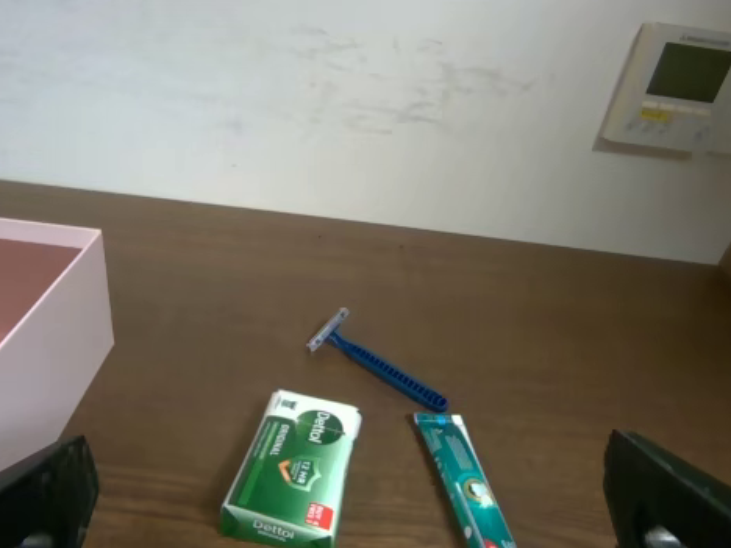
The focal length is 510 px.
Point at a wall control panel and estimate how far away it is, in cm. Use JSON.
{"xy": [688, 85], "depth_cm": 55.7}
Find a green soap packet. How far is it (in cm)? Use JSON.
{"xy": [295, 466], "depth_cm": 27.0}
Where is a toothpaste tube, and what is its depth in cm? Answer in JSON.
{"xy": [469, 491], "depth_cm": 28.4}
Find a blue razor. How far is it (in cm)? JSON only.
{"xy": [374, 361], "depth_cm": 38.4}
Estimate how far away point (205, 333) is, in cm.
40.1
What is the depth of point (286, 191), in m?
0.617
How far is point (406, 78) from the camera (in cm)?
55.6
